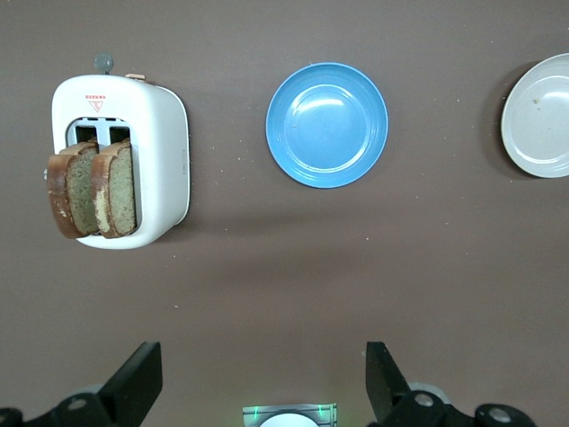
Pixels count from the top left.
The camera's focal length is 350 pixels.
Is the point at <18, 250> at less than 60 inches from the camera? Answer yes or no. Yes.
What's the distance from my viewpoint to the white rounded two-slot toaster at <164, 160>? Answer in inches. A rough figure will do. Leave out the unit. 18
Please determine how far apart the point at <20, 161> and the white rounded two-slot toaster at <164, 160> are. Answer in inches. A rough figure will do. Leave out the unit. 12
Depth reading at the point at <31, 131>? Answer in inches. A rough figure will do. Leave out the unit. 23
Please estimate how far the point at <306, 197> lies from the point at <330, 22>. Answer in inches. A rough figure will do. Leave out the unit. 11
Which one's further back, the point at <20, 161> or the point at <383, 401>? point at <20, 161>
